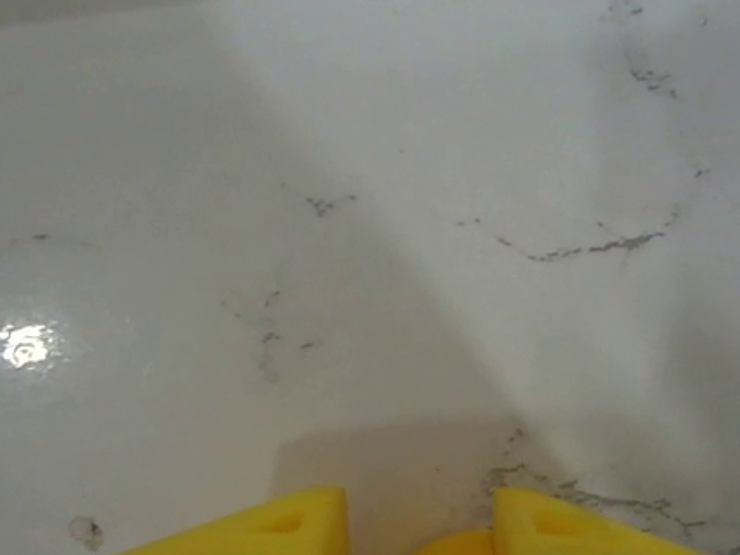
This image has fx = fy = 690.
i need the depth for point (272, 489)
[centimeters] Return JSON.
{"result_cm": 9.6}
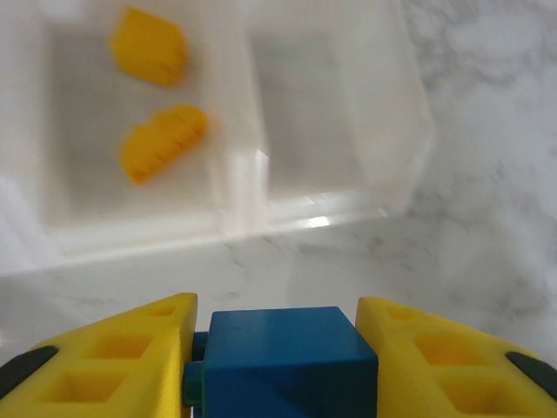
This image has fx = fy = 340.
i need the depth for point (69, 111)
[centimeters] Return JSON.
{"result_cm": 23.7}
